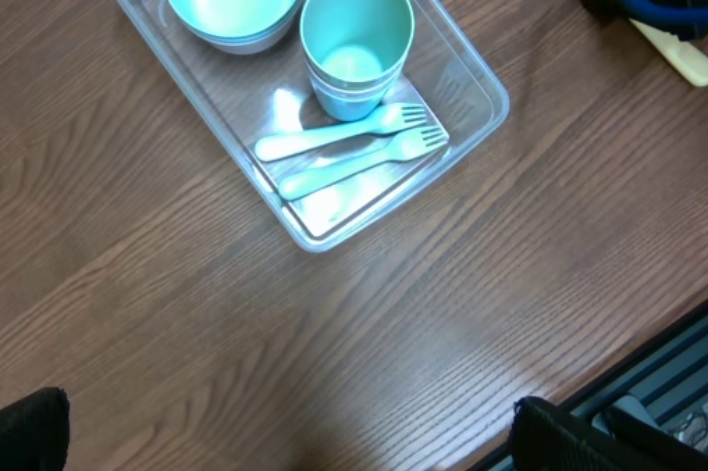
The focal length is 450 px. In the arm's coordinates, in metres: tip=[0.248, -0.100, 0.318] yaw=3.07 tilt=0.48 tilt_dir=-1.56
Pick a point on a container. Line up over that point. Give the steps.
Container: at (249, 92)
Going straight down, the gripper lands at: (307, 294)
Gap right in the image ≈ -0.056 m
Gap up in the image ≈ 0.190 m
Image right, in the arm's axes = (cos(yaw), sin(yaw)) = (cos(3.07), sin(3.07)) = (-0.997, 0.072)
Image up, in the arm's axes = (-sin(yaw), cos(yaw)) = (-0.072, -0.997)
Move = gap right × image right + gap up × image up = -0.056 × (-0.997, 0.072) + 0.190 × (-0.072, -0.997) = (0.042, -0.193) m
Goal = tip + move = (0.248, -0.100) + (0.042, -0.193) = (0.290, -0.293) m
Length of the move = √(0.042² + (-0.193)²) = 0.198 m
Lined up before moving (within 0.02 m)? 0.198 ≥ 0.02, so no
